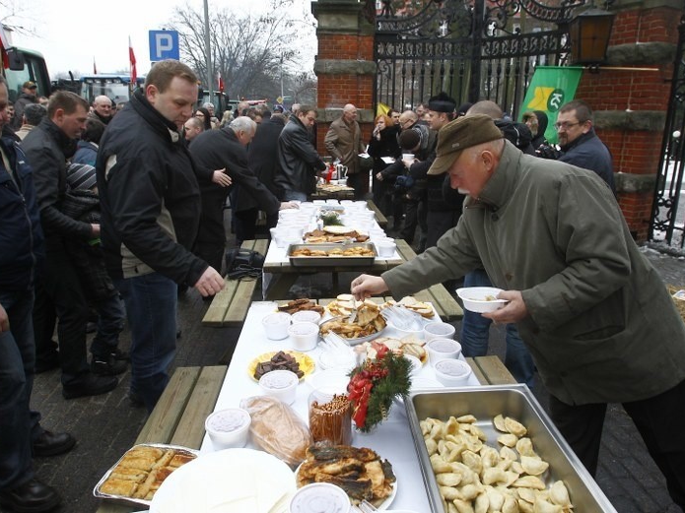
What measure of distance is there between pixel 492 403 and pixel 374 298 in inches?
73.4

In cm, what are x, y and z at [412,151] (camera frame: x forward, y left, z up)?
(638, -88, 133)

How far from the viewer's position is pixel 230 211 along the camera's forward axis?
1175cm

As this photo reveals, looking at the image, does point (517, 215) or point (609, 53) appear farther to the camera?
point (609, 53)

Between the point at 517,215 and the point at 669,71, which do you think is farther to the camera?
the point at 669,71

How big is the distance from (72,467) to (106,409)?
26.1 inches

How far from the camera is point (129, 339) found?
4810 mm

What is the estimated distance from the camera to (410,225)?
824 cm

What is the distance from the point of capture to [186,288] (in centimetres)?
609

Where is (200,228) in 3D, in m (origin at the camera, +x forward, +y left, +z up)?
(5.34, 1.51, 0.29)

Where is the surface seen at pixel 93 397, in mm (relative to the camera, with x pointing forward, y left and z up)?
(3900, 1943, -1097)

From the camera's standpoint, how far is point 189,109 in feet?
9.52

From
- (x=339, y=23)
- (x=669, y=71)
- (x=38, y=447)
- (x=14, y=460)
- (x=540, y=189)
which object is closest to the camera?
(x=540, y=189)

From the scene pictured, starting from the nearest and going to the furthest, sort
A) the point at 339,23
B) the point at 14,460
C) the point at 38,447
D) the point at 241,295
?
1. the point at 14,460
2. the point at 38,447
3. the point at 241,295
4. the point at 339,23

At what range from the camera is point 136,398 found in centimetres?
370

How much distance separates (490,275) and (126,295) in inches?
84.1

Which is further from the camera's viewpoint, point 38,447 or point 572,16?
point 572,16

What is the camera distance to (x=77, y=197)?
3.96 meters

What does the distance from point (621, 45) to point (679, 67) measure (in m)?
0.84

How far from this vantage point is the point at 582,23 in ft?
21.7

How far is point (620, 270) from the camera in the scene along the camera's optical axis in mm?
1832

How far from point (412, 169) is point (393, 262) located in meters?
1.78

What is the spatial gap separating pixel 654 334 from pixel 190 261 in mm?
2214
